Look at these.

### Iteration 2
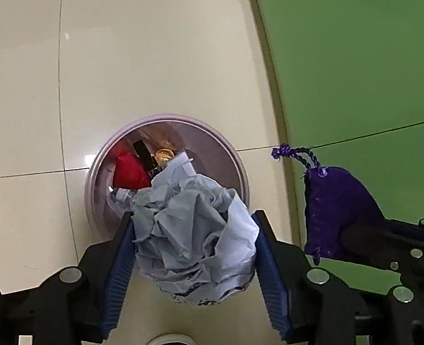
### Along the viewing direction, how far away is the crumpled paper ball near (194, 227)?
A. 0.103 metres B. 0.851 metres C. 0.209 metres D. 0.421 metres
A


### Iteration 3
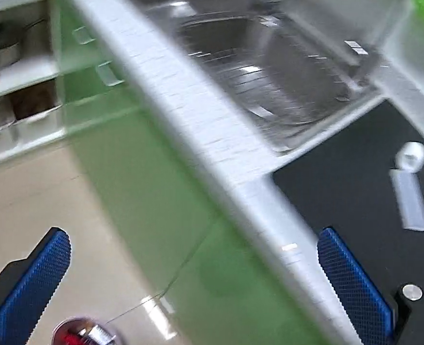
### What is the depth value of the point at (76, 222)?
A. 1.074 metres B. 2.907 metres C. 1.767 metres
A


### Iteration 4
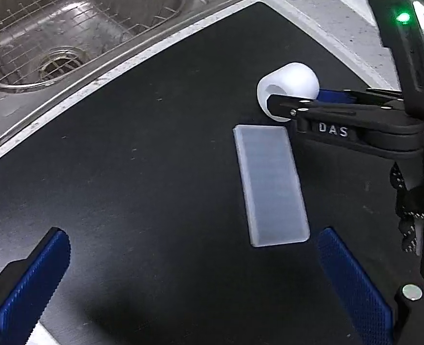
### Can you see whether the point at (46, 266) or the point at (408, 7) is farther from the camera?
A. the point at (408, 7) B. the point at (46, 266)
A

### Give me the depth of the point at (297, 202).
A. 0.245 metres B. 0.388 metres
A


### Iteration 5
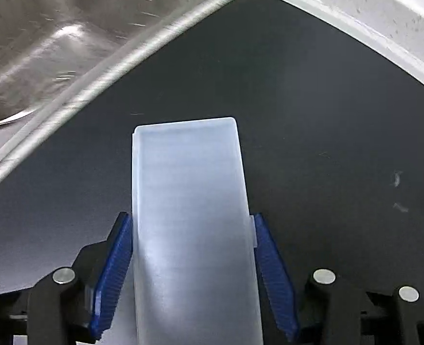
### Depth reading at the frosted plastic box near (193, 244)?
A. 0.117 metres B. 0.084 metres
A

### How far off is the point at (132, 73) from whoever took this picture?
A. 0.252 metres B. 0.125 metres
A

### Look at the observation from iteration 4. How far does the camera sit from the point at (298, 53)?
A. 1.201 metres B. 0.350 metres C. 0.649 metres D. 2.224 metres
B

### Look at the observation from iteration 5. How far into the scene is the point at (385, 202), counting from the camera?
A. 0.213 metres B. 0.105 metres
A

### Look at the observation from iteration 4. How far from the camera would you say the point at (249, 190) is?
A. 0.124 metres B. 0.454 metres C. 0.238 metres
C

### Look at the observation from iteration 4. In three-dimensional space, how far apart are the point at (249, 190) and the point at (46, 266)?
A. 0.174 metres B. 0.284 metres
A

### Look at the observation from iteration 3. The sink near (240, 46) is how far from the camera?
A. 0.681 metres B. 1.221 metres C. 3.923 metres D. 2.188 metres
A

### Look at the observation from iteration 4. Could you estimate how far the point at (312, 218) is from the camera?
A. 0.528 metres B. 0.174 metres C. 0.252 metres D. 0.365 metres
C

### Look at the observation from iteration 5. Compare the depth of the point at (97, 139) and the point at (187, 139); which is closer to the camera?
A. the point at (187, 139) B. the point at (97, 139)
A

